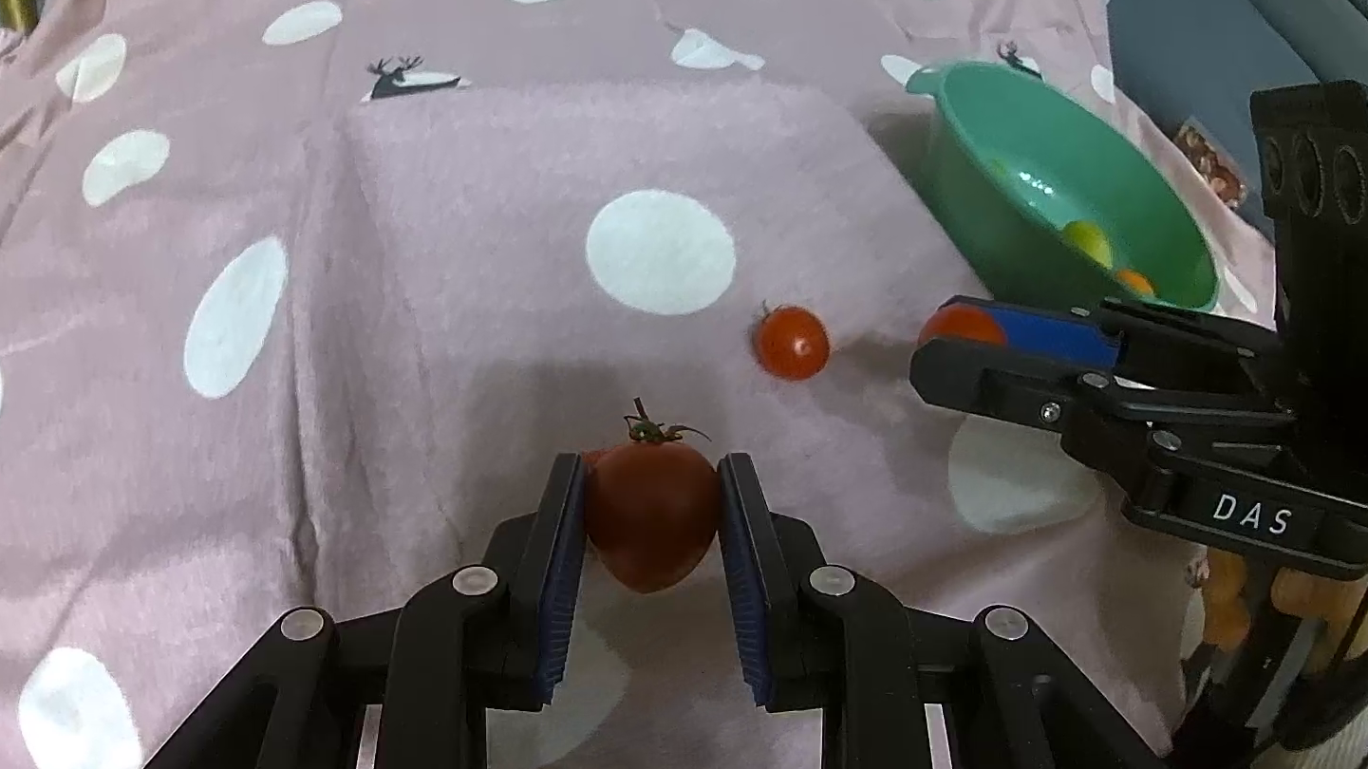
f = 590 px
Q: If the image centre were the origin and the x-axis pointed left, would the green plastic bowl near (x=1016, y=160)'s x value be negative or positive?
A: Negative
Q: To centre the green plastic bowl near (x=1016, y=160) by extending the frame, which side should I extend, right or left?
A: Right
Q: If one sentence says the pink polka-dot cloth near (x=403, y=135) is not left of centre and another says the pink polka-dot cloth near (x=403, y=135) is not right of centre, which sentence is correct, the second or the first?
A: The second
